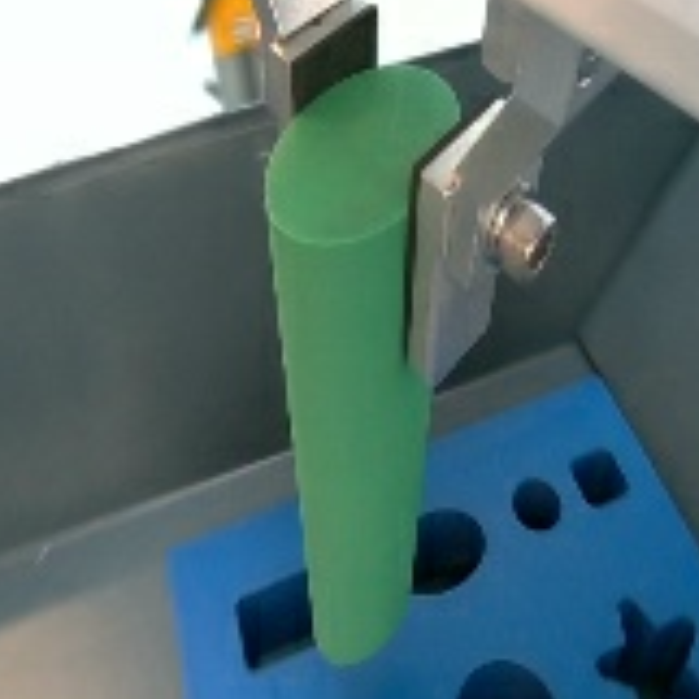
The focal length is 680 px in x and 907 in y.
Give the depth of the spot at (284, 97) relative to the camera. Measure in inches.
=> 5.3 in
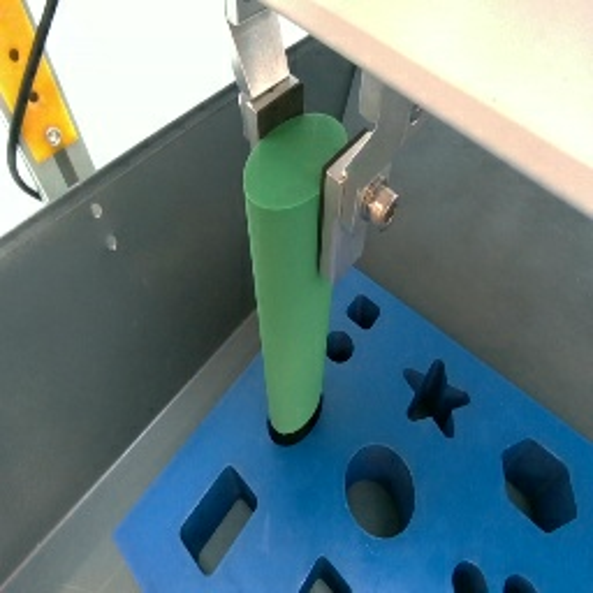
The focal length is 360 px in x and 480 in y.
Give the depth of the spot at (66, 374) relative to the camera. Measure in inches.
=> 9.7 in
